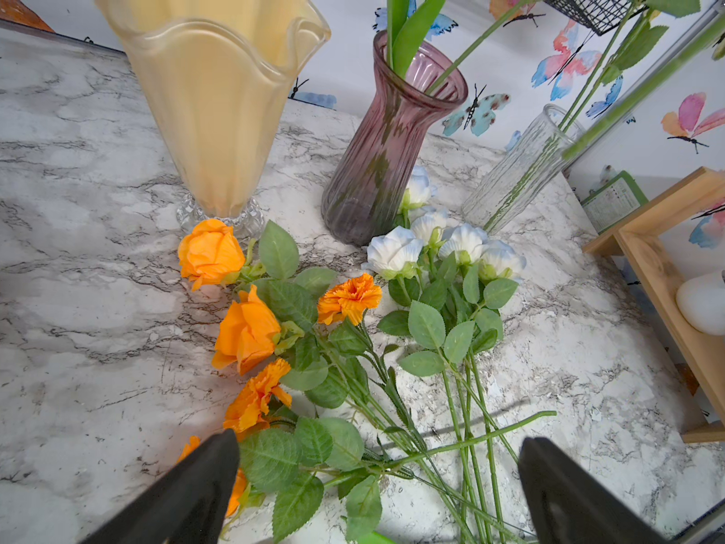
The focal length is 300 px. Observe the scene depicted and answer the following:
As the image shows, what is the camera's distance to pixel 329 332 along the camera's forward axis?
12.22 inches

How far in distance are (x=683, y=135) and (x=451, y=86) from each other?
0.657m

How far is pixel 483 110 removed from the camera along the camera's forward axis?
2.114 feet

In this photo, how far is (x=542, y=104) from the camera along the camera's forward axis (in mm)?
658

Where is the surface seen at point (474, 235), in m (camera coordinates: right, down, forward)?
(0.159, -0.047, 0.424)

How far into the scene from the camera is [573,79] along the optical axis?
625mm

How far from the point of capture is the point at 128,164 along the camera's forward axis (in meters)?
0.373

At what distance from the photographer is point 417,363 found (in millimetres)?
361

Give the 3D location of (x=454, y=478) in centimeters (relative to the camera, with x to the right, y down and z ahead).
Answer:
(10.2, 21.3, 32.8)

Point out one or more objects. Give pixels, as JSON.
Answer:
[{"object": "clear vase", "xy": [522, 169]}]

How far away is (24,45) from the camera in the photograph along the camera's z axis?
40.1 cm

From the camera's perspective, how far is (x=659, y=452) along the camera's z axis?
44.3 cm

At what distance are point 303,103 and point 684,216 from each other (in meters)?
0.752

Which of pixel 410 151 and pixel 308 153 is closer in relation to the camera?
pixel 410 151

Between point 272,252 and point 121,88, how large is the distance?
1.043 ft

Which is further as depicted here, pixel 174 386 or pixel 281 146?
pixel 281 146

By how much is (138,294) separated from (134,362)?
6.3cm

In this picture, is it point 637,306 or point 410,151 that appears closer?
point 410,151
